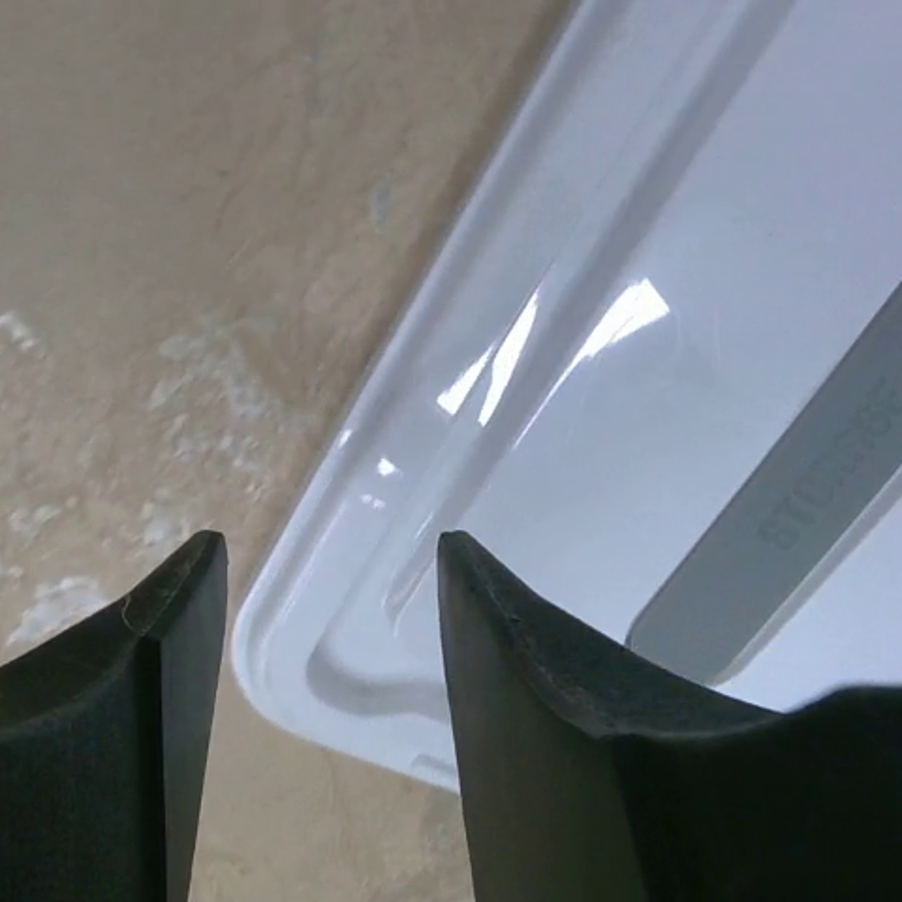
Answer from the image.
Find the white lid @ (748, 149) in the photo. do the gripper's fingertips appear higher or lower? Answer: lower
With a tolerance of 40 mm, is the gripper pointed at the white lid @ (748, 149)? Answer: no
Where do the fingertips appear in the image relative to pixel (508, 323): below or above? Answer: below
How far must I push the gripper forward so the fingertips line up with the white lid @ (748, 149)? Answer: 72 mm
